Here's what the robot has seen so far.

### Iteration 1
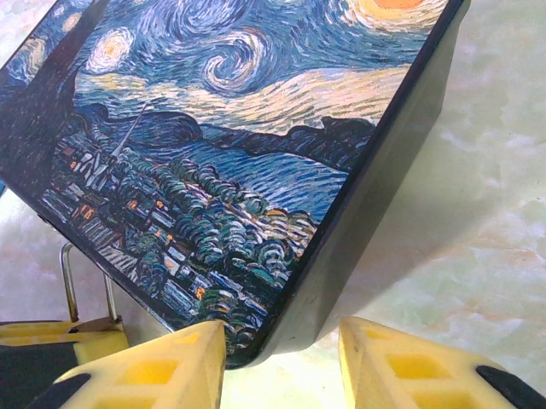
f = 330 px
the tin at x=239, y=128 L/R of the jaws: left

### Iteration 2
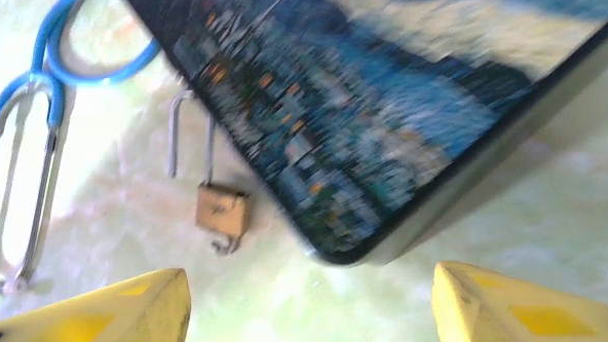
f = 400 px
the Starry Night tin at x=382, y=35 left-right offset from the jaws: right 3 cm
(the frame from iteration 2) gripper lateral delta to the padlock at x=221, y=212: left 5 cm
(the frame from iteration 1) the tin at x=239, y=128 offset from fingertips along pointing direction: 6 cm
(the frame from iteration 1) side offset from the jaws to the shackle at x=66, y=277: left 16 cm
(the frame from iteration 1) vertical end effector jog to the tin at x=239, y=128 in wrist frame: up 4 cm
